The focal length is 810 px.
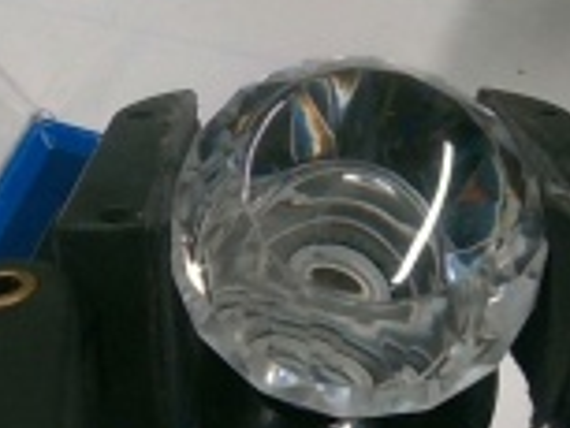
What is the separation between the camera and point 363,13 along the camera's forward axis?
0.284 metres

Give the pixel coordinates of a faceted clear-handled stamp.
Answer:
(355, 254)

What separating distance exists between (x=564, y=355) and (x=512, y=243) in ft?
0.042

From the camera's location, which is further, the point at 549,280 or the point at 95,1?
the point at 95,1

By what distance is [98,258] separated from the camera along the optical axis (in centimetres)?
7.9

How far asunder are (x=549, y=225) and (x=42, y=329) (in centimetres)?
5.2

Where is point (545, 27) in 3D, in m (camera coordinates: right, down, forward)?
(0.090, -0.064, 0.277)

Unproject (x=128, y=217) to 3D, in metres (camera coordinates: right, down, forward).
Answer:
(-0.015, 0.000, 0.080)

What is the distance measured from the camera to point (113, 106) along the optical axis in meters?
0.267

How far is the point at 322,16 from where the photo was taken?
0.933 ft

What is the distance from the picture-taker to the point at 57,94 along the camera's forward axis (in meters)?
0.271

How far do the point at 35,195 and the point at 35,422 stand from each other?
179 mm

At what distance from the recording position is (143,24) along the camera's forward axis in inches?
11.26

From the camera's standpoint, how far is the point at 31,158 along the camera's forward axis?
0.236 metres

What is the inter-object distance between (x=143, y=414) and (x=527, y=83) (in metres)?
0.213

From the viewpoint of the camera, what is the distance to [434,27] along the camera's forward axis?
279mm
